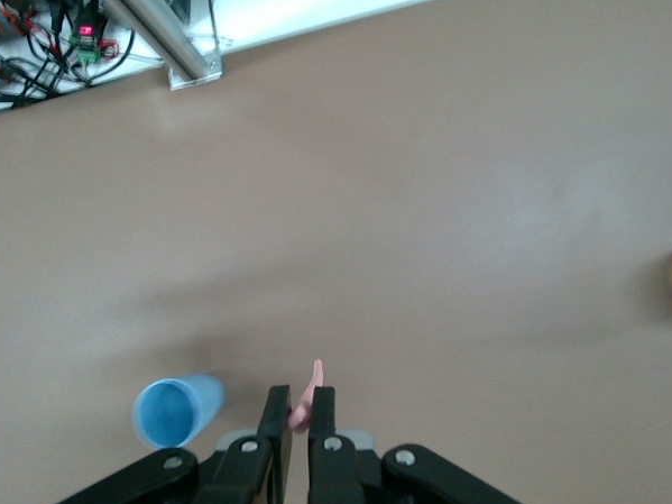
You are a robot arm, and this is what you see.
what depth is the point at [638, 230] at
I'd estimate 541 millimeters.

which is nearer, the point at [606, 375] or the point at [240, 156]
The point at [606, 375] is nearer the lens.

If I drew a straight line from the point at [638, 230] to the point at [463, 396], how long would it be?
roughly 301 millimeters

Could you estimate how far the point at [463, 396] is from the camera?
About 551 millimeters.

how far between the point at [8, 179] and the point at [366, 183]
Estimated: 563 millimeters.

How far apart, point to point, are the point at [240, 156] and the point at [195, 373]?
roughly 312 millimeters

